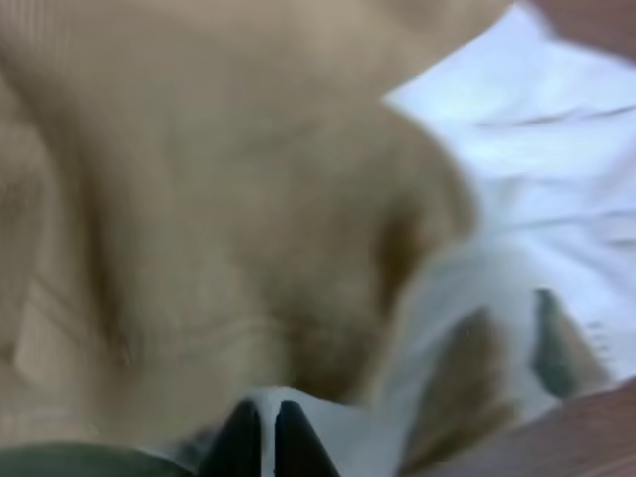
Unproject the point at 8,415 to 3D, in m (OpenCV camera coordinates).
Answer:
(-0.055, 0.032, 0.081)

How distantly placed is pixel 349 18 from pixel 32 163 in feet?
0.227

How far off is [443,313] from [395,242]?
0.088ft

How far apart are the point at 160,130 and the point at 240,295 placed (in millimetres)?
37

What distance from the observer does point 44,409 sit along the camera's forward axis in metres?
0.085

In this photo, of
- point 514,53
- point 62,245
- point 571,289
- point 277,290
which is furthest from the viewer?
point 571,289

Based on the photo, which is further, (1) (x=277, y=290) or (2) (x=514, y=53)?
(2) (x=514, y=53)

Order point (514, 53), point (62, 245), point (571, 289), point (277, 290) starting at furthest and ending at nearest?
point (571, 289) > point (514, 53) > point (277, 290) > point (62, 245)

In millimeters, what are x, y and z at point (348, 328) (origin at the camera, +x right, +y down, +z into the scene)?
(7, 22, 118)

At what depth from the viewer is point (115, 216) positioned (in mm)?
87

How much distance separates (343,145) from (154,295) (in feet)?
0.170

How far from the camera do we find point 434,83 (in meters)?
0.119

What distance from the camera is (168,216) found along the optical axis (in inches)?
3.64

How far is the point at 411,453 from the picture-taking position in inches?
5.40

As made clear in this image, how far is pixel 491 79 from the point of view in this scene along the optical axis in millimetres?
127

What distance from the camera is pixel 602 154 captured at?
0.502ft

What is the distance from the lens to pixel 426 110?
0.120 metres

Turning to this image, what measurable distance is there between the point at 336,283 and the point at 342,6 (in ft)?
0.196

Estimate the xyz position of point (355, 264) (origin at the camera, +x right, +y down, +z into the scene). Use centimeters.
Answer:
(0.9, 0.6, 11.7)

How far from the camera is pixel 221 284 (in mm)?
101

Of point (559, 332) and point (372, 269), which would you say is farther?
point (559, 332)

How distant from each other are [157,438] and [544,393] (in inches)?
4.66

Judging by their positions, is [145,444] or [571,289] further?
[571,289]
